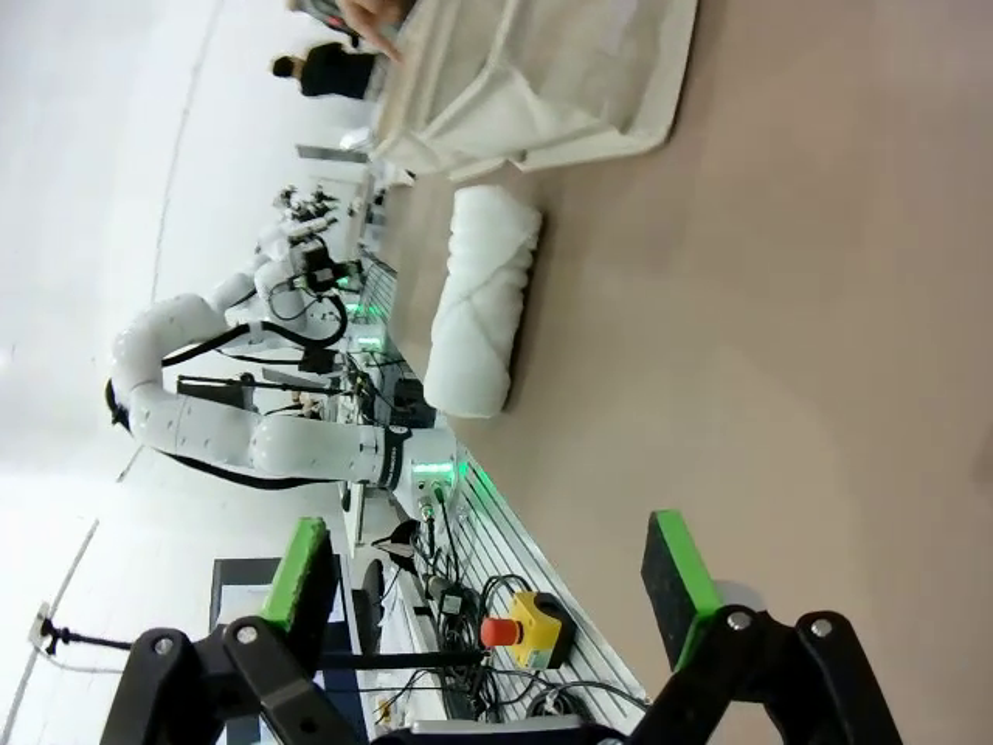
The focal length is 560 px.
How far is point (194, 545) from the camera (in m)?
3.29
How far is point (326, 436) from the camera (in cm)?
96.8
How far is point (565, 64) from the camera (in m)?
0.31
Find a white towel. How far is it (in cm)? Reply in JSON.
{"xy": [494, 232], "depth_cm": 47.9}
